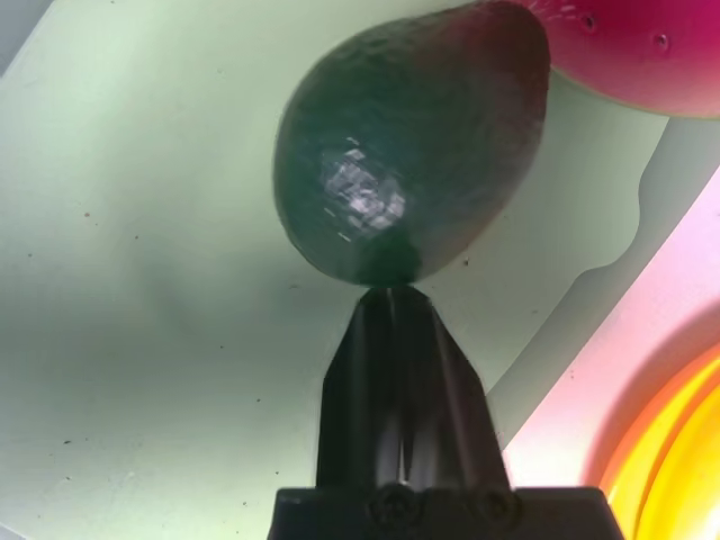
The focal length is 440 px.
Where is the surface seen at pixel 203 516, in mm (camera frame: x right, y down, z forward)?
(-53, 87, 154)

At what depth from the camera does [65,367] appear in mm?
138

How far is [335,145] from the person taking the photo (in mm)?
92

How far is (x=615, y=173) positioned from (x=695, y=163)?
3.0 cm

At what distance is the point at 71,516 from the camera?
0.146 meters

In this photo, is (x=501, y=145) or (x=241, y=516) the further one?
(x=241, y=516)

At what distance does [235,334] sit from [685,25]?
0.158m

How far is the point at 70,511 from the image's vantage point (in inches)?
5.74

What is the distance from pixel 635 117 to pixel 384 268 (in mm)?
116

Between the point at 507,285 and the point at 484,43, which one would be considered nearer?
the point at 484,43

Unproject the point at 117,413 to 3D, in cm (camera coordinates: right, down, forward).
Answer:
(-7.7, 4.7, 14.3)

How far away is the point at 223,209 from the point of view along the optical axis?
137mm

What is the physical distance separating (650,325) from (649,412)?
0.115ft

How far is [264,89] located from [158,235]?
0.055 meters

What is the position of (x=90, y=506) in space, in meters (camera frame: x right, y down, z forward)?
(-0.088, 0.079, 0.147)

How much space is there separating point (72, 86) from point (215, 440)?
0.118m

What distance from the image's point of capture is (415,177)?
0.091 meters

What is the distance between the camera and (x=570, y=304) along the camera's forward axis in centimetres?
16.1

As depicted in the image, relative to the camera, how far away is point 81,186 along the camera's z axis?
13.0cm

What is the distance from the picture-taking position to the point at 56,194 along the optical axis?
12.9 cm

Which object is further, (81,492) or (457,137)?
(81,492)
